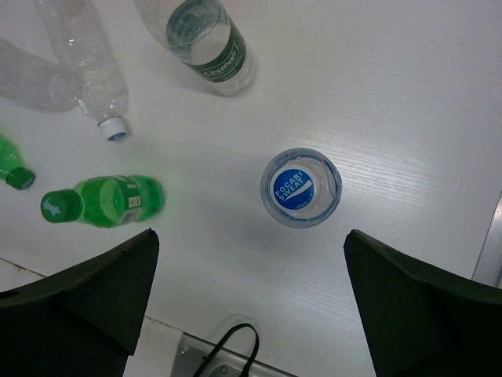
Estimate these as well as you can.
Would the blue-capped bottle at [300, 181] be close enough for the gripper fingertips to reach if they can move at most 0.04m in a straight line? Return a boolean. false
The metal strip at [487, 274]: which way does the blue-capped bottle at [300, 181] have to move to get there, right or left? right
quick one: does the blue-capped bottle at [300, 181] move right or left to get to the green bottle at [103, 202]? left
